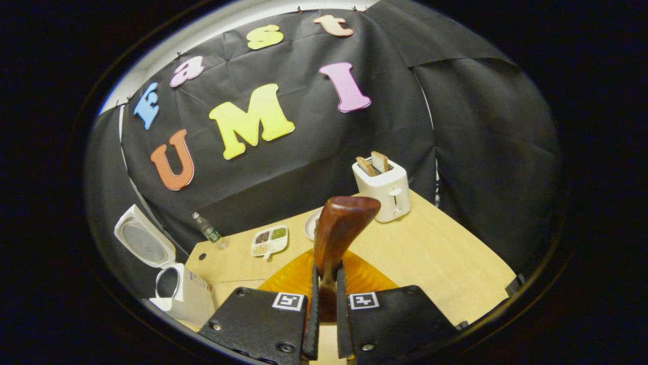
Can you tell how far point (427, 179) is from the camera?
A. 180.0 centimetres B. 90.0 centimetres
B. 90.0 centimetres
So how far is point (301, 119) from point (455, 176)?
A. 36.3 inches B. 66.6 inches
A. 36.3 inches
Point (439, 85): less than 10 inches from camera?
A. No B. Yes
A. No
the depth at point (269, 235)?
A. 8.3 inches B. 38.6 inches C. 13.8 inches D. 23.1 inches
D. 23.1 inches
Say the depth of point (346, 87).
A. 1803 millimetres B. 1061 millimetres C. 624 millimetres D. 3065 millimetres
C. 624 millimetres
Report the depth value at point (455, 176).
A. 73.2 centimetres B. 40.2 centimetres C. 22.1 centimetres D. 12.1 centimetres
A. 73.2 centimetres
